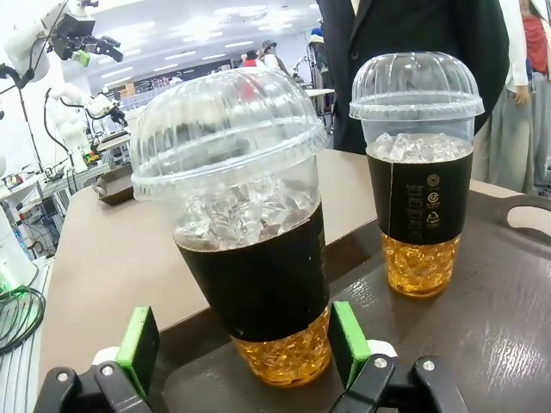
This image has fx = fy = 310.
depth order the spot at (140, 138) vs the spot at (443, 21) - farther	The spot at (443, 21)
the spot at (404, 183) → the spot at (154, 382) length	22.2 cm
farther object (the spot at (154, 382) | the spot at (145, 44))	The spot at (145, 44)
the spot at (195, 31) distance from lens	520.3 cm
lens-to-spot at (404, 183) distance	18.0 cm
